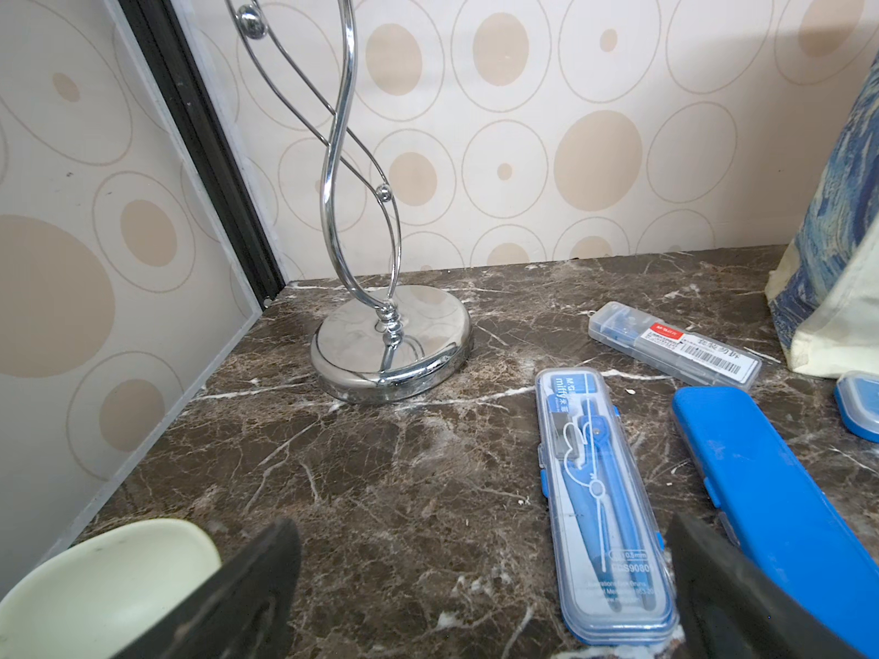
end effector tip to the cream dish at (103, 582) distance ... 180 mm
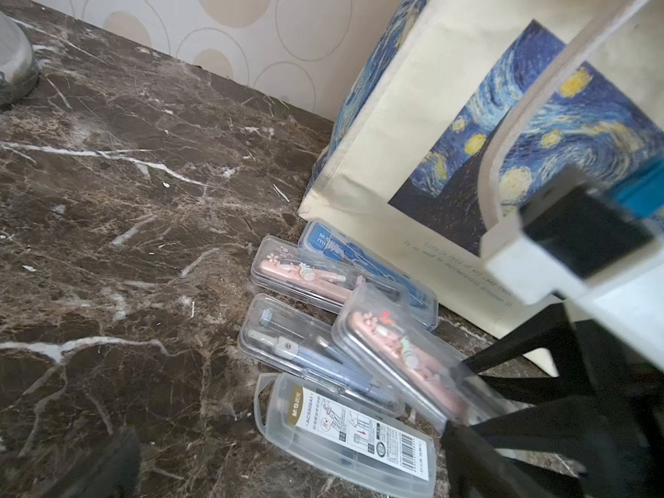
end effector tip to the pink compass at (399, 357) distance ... 113 mm
